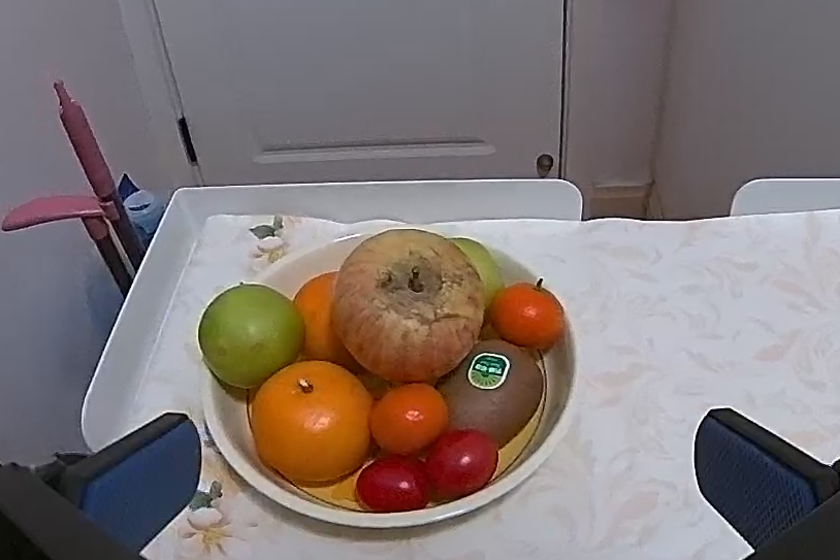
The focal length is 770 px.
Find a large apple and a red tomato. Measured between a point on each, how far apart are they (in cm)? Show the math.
Large apple: at (407, 305), depth ≈ 33.9 cm
Red tomato: at (464, 455), depth ≈ 33.6 cm
Offset in the image plane ≈ 7.2 cm
Depth offset = 33.9 - 33.6 = 0.3 cm
Distance = sqrt(offset in the image plane^2 + depth offset^2) = sqrt(7.2^2 + 0.3^2) = 7.2 cm
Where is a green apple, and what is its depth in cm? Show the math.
Location: (252, 329)
Edges: (206, 362), (292, 303)
Apparent span = sqrt((292 - 206)^2 + (362 - 303)^2) = 104 px
Physical span ≈ 5.3 cm
Distance from the camera = focal length * physical span / apparent span = 770 * 5.3 / 104 = 39.2 cm
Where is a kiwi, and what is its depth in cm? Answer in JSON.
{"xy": [493, 394], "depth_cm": 36.4}
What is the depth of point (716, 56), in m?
1.081
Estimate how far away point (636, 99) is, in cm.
144.5
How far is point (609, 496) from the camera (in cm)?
36.1
